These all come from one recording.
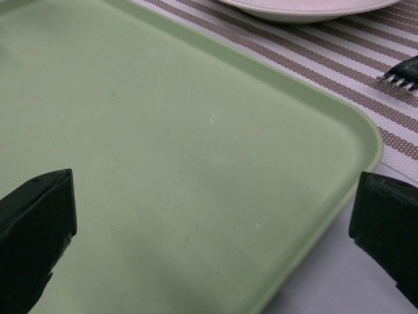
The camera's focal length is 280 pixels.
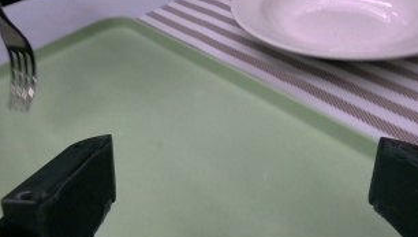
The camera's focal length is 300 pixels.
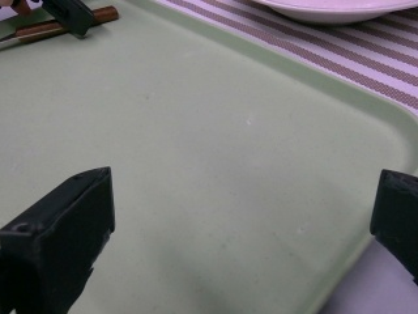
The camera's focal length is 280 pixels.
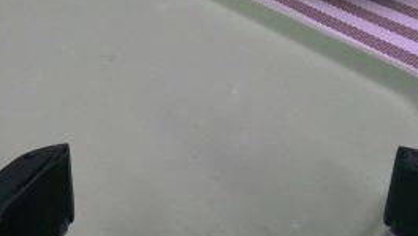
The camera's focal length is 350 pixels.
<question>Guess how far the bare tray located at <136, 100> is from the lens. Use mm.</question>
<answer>182 mm.</answer>
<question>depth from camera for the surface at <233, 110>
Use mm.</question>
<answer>174 mm.</answer>
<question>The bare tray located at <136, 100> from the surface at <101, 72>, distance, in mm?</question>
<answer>34 mm.</answer>
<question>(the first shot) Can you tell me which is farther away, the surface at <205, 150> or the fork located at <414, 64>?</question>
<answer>The fork located at <414, 64>.</answer>
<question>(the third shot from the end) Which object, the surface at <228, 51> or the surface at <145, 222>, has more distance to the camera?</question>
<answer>The surface at <228, 51>.</answer>
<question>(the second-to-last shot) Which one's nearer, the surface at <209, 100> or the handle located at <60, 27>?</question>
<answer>The surface at <209, 100>.</answer>
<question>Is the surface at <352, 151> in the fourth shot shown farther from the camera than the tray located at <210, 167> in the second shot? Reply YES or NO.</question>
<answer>NO.</answer>
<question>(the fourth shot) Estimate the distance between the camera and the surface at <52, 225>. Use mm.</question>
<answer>73 mm.</answer>
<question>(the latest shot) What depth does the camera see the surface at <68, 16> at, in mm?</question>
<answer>240 mm.</answer>
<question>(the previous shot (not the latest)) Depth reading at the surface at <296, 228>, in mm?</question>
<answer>134 mm.</answer>
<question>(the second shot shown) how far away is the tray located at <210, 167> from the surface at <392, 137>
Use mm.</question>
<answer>124 mm.</answer>
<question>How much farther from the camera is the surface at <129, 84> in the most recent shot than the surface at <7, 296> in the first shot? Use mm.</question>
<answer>136 mm.</answer>
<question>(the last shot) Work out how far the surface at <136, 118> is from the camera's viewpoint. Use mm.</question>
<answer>174 mm.</answer>
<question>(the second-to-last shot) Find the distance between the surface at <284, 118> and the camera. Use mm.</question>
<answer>181 mm.</answer>
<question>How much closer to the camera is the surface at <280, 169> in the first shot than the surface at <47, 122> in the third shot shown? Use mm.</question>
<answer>37 mm.</answer>
